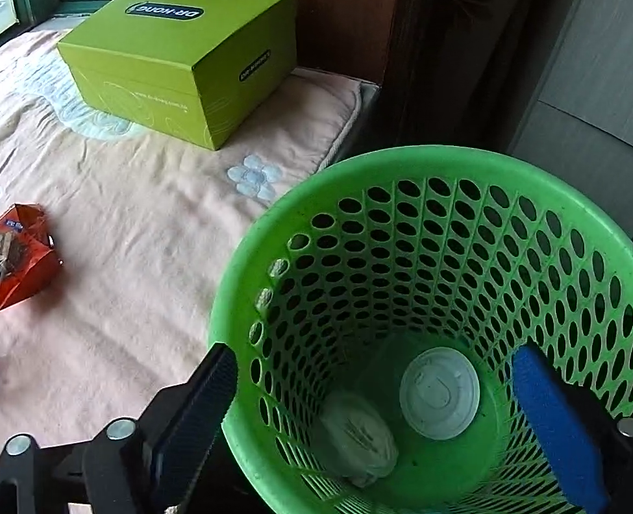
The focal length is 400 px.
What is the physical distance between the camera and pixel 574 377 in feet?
0.831

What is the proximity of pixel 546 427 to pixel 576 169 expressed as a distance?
2.190ft

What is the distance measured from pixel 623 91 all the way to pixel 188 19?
585mm

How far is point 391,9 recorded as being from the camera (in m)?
0.311

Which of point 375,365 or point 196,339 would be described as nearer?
point 196,339

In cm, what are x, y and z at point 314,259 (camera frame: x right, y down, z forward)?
(-0.1, 0.2, 28.4)

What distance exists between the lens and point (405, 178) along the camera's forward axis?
0.277m

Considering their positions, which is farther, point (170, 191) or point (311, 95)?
point (311, 95)

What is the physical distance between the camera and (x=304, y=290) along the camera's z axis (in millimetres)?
289

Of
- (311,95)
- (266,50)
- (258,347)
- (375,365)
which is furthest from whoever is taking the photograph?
(375,365)

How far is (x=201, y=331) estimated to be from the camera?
231mm

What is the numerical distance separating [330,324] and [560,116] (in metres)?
0.496

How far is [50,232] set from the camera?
27.3 cm

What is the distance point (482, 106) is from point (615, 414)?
645 millimetres

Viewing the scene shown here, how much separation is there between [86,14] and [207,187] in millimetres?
589

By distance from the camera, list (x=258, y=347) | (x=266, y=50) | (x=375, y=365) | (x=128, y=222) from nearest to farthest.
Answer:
(x=258, y=347) < (x=128, y=222) < (x=266, y=50) < (x=375, y=365)

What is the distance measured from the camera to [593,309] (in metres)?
0.235

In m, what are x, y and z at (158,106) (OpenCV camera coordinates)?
(-0.137, -0.124, 0.303)

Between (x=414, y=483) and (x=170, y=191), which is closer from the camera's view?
(x=170, y=191)

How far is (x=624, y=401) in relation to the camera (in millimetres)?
180

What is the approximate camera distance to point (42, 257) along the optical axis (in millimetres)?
235

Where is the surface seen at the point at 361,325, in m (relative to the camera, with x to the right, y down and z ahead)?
(0.043, 0.067, 0.384)

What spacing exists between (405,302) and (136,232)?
252mm
